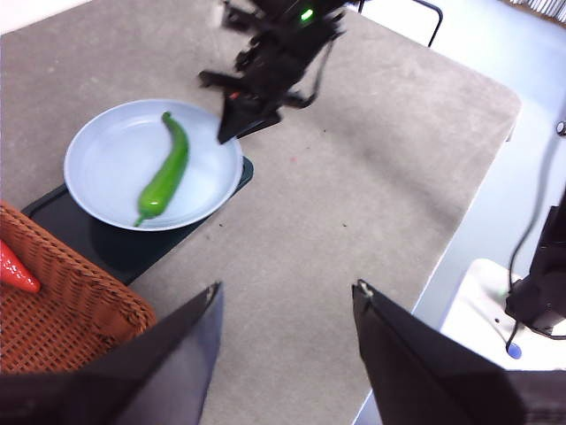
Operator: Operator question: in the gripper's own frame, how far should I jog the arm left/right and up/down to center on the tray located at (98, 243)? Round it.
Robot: 9 inches to the left, 5 inches down.
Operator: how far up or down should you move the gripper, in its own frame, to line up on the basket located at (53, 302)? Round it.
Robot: 7 inches down.
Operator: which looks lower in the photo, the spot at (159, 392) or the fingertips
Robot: The spot at (159, 392).
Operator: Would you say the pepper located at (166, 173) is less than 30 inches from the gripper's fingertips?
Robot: Yep.
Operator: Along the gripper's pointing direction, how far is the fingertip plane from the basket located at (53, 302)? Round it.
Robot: About 10 inches.
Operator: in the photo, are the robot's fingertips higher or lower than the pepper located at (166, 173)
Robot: Lower.
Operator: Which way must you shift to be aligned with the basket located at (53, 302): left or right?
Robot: Left.
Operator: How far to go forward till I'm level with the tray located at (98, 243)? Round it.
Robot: About 12 inches.
